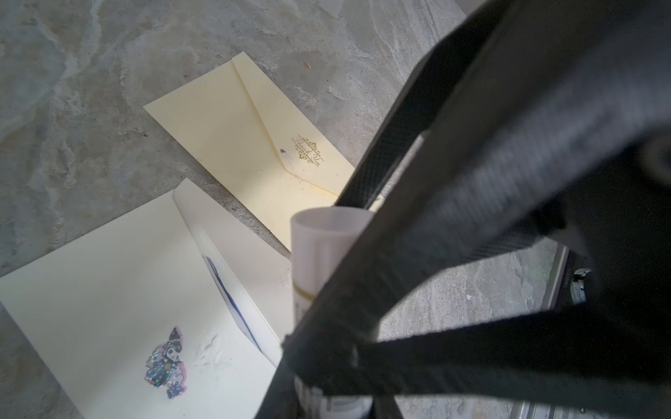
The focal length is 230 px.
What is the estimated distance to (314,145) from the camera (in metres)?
0.239

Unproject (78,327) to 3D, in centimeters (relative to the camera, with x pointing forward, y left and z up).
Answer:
(15.1, 15.9, -6.3)

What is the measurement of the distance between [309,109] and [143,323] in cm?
22.5

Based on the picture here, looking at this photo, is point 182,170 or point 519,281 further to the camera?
point 519,281

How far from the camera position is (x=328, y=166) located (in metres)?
0.239

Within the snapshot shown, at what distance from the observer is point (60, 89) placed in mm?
177

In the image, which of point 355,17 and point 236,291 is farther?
point 355,17

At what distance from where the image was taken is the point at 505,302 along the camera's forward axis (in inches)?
11.21

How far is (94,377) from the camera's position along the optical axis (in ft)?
0.485

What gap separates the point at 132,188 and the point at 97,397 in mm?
131

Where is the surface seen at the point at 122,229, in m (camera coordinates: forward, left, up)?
(0.170, 0.146, -0.005)

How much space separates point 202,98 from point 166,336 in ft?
0.608

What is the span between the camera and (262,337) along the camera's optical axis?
0.184 meters

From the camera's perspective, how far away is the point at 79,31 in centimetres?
19.1

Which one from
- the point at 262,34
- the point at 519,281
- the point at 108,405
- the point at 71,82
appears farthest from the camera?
the point at 519,281

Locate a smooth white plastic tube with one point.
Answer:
(323, 246)

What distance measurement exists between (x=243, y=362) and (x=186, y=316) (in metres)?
0.053

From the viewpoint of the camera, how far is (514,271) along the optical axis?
0.303 m

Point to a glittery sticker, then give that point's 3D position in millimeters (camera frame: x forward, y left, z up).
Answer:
(167, 362), at (161, 108, -90)
